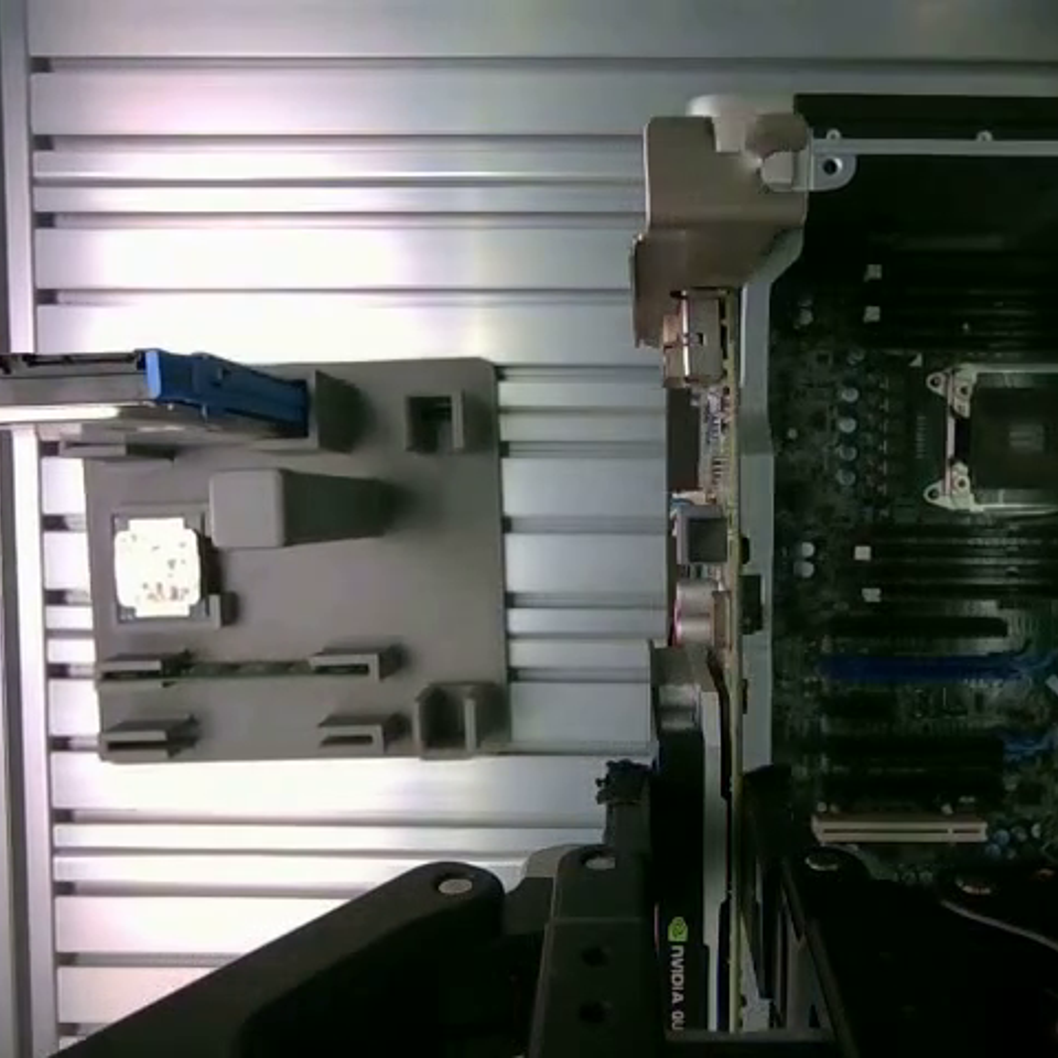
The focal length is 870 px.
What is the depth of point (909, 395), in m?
0.436
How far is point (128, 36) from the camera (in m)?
0.450
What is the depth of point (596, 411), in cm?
45.6
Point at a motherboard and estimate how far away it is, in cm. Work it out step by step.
Location: (1039, 452)
Endpoints: (1025, 861), (1052, 257)
Apparent size = sqrt((1052 - 1025)^2 + (861 - 257)^2) = 605 px
Real size ≈ 30.8 cm
Depth = focal length * real size / apparent size = 870 * 30.8 / 605 = 44.3 cm
